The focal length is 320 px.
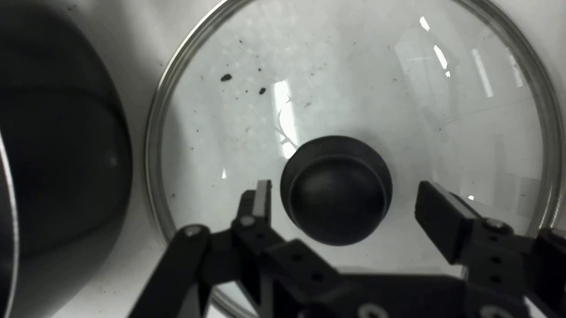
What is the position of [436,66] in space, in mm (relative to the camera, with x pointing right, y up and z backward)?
(90, 54, -190)

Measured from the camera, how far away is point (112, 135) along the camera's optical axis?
0.18 m

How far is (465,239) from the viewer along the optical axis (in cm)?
12.8

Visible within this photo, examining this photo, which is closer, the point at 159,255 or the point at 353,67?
the point at 353,67

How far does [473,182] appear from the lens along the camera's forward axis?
20.0cm

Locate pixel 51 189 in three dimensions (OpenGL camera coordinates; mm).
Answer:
(-100, -13, -140)

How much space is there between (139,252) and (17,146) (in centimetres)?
14.2

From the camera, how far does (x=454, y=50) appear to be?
0.19 metres

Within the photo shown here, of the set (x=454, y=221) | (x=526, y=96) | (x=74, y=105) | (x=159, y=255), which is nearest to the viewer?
(x=454, y=221)

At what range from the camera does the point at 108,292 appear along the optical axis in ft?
0.84

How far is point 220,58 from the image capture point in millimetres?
207

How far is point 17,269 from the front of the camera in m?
0.13

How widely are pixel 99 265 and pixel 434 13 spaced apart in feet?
0.82

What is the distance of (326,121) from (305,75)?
0.03 meters

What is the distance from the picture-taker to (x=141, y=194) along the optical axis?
235mm

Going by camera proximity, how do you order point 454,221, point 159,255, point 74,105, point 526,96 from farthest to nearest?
point 159,255 → point 526,96 → point 74,105 → point 454,221

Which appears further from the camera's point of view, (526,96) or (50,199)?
(526,96)

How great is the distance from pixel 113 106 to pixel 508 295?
0.660 feet

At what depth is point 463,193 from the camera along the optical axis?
7.97 inches

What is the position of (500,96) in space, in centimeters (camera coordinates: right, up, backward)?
(12.6, 3.7, -18.9)

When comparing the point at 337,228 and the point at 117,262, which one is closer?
the point at 337,228

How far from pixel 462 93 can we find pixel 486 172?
5.1 cm

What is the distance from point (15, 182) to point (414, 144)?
0.652 feet
